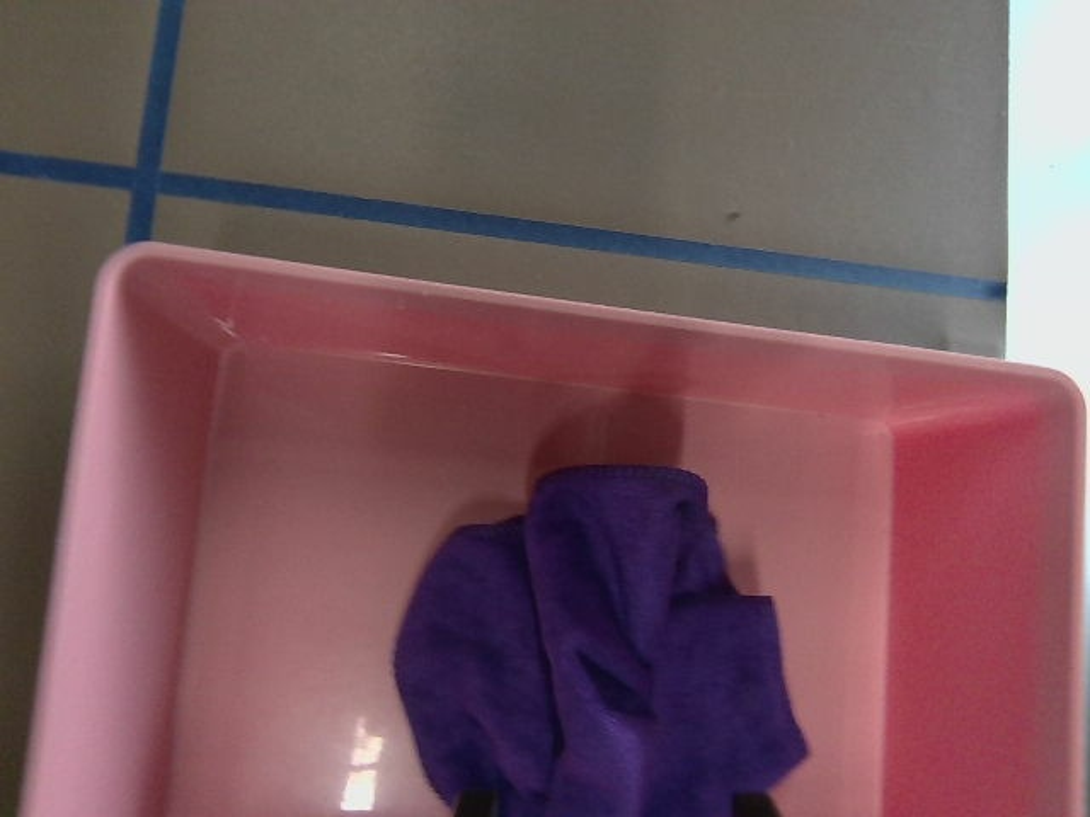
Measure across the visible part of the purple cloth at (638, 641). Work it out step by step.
Real span ≈ 15.1 cm
Edges: (399, 641), (777, 641)
Apparent span = 777 - 399 = 378 px
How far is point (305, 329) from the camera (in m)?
0.304
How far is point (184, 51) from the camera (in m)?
0.339
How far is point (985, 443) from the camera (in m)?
0.313
